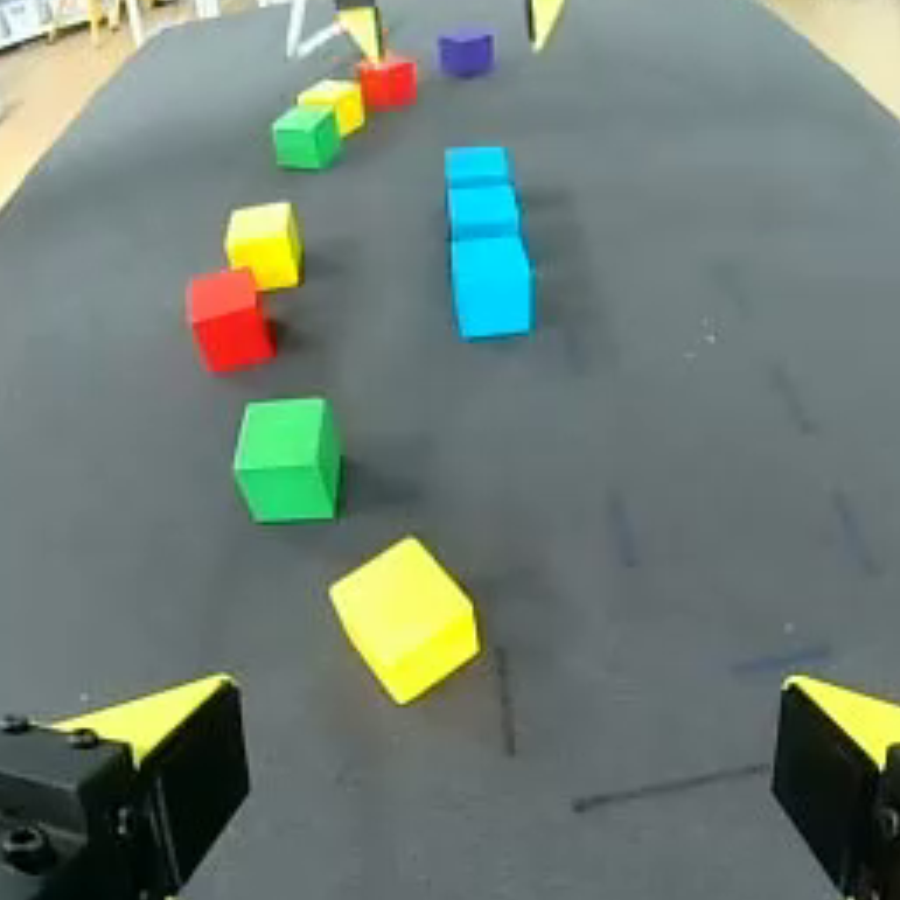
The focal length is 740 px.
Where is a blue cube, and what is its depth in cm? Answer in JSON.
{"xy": [488, 264], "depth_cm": 29.9}
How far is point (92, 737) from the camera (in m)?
0.071
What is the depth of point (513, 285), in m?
0.299
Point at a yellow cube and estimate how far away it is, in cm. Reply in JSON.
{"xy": [411, 621], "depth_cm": 19.1}
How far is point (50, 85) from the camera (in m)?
2.847
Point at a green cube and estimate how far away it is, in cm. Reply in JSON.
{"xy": [285, 453], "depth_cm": 23.1}
